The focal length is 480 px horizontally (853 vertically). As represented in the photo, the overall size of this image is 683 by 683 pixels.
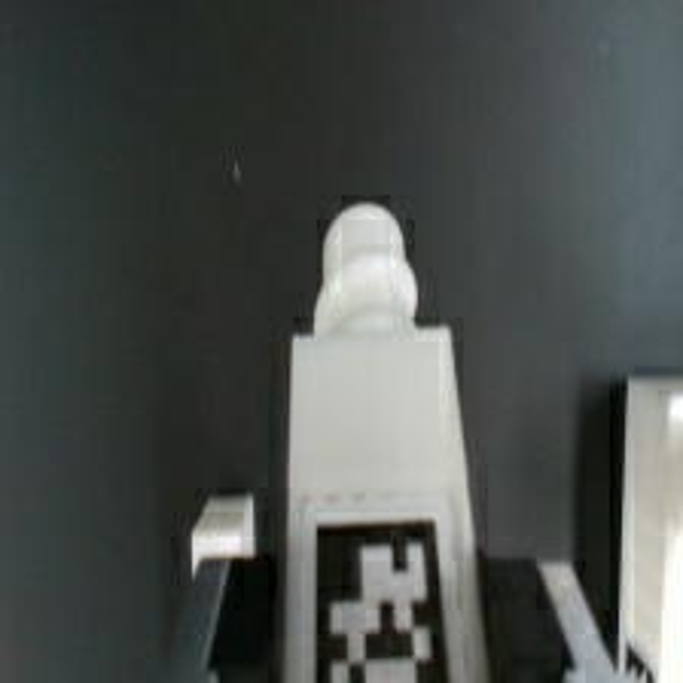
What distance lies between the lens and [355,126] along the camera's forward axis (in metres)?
0.225

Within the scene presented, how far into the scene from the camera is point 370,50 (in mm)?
223

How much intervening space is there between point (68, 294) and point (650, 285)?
0.275 metres

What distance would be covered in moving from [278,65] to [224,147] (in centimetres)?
3.3

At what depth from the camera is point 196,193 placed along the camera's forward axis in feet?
0.735

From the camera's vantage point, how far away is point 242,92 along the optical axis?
22.3 cm

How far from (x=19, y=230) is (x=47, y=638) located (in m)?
0.110

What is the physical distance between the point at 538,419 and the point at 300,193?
5.10 inches

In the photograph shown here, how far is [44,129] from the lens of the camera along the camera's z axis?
22.0 centimetres

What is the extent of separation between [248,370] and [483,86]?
0.133m

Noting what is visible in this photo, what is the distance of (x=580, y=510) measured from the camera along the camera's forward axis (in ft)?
0.778

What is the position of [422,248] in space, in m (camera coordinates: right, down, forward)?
(0.036, -0.023, 0.228)

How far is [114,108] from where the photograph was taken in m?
0.221

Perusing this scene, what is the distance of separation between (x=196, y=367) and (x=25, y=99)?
0.336 ft

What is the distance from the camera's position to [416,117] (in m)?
0.225

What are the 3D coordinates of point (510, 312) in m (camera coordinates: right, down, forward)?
(0.079, -0.006, 0.231)

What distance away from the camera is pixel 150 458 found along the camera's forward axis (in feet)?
0.752

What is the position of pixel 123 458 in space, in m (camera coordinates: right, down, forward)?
(-0.105, 0.033, 0.229)
